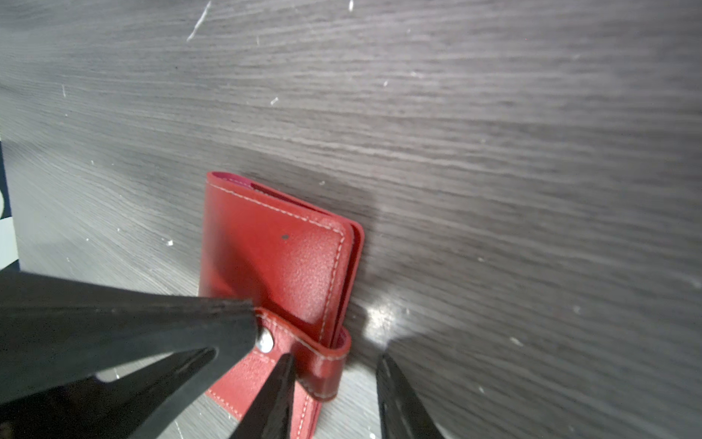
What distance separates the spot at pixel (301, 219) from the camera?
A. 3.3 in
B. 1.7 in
A. 3.3 in
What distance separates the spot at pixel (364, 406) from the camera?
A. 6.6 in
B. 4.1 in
B. 4.1 in
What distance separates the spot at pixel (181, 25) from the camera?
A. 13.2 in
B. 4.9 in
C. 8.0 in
B. 4.9 in
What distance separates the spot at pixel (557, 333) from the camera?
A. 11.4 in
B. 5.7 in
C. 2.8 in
C. 2.8 in
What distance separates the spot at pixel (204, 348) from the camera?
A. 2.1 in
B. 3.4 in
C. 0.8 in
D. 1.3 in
B. 3.4 in
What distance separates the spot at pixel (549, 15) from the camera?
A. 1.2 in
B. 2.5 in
B. 2.5 in
